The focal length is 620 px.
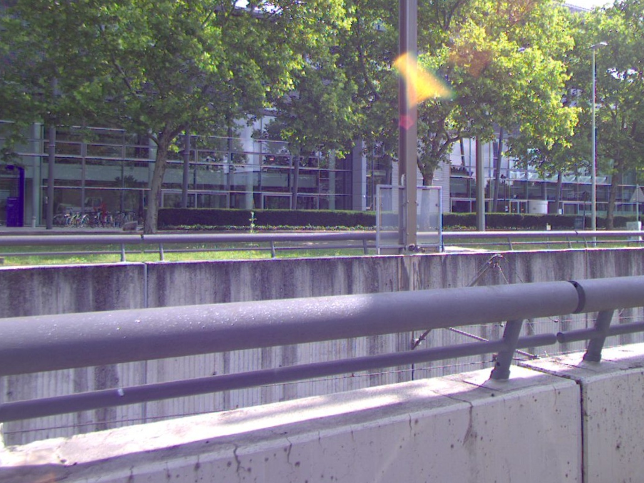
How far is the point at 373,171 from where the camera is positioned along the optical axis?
170 ft

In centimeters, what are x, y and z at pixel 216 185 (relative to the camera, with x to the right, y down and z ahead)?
(-968, -502, 5682)

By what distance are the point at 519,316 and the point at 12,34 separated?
1652 centimetres

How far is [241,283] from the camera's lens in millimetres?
10260

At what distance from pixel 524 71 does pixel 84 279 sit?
65.4ft

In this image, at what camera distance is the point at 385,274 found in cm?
1169

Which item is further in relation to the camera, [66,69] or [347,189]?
[347,189]

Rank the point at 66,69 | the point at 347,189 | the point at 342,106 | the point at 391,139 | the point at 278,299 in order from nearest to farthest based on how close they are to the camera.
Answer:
the point at 278,299, the point at 66,69, the point at 342,106, the point at 391,139, the point at 347,189

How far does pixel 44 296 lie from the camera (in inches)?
347

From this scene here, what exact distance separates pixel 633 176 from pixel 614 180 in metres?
3.73

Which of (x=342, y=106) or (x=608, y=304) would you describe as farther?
(x=342, y=106)

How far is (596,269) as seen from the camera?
14828 millimetres

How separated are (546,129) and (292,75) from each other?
41.0 ft

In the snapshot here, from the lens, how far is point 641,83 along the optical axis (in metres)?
32.9

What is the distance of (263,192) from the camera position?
48.3 metres

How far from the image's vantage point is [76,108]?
20368 millimetres

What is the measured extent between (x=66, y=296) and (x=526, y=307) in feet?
30.9

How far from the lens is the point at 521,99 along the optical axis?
83.7ft

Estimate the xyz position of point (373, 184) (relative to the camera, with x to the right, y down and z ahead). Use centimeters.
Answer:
(472, -500, 5601)

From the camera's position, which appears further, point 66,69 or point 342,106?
point 342,106

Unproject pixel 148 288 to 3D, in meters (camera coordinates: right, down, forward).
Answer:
(-2.63, 0.68, 9.46)

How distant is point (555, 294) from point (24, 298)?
10.8m

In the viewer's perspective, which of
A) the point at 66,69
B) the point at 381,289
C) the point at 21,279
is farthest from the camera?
the point at 66,69
